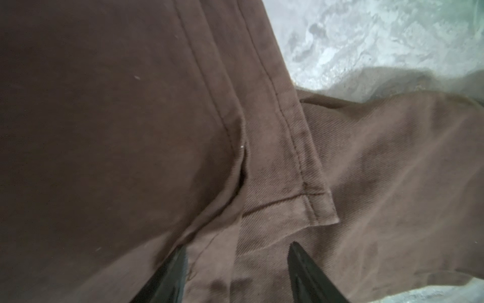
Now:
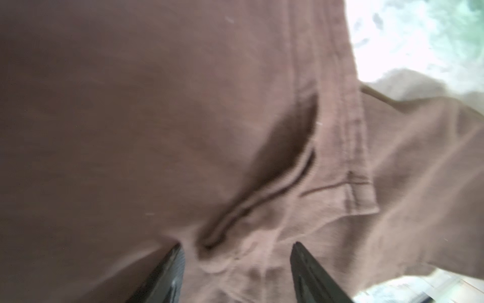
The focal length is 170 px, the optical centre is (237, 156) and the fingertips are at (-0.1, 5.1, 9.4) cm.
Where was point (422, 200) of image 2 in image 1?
[413, 202]
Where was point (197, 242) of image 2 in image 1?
[154, 265]
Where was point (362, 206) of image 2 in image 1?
[321, 218]
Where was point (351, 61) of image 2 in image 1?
[285, 79]
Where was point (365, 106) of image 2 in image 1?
[308, 118]
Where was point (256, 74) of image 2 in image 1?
[176, 112]
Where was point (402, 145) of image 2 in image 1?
[366, 149]
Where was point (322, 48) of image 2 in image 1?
[252, 73]
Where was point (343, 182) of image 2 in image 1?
[300, 193]
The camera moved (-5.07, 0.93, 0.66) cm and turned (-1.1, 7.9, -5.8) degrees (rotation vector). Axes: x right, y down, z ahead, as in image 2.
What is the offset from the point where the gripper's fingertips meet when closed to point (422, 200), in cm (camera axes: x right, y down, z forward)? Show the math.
Match in image 1: (413, 202)
Lens distortion: small
With the camera's turn undone = (413, 202) rotated by (1.1, -7.9, 5.8) degrees = (365, 208)
Disparity in x = 365 - 422 = -57 px
Pixels from centre = 365 - 237 = 128 px
Depth = (focal length * move right - pixels from centre * move ahead) / disparity = (170 * (-5.07) - 128 * 0.66) / (-57) = (-861.9 - 84.48) / (-57) = -946.38 / (-57) = 16.6 cm
Right of the camera ≈ 18.2 cm
Down from the camera ≈ 4.0 cm
From the fingertips = (right, down, depth) - fingertips = (18.2, 4.0, 16.6) - (-0.1, 5.1, 9.4) = (18.3, -1.1, 7.2) cm
If I closed now, would that point be between the fingertips? no
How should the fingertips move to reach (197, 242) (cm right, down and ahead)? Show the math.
Match in image 1: (154, 265)
Lens distortion: small
With the camera's turn undone = (154, 265) rotated by (1.1, -7.9, 5.8) degrees = (112, 259)
Disparity in x = 112 - 197 = -85 px
Pixels from centre = 112 - 237 = -125 px
Depth = (focal length * move right - pixels from centre * move ahead) / disparity = (170 * (-5.07) - (-125) * 0.66) / (-85) = (-861.9 - (-82.5)) / (-85) = -779.4 / (-85) = 9.2 cm
Right of the camera ≈ -2.1 cm
Down from the camera ≈ 4.4 cm
From the fingertips = (right, down, depth) - fingertips = (-2.1, 4.4, 9.2) - (-0.1, 5.1, 9.4) = (-2.0, -0.7, -0.2) cm
If I closed now, would that point be between the fingertips? maybe
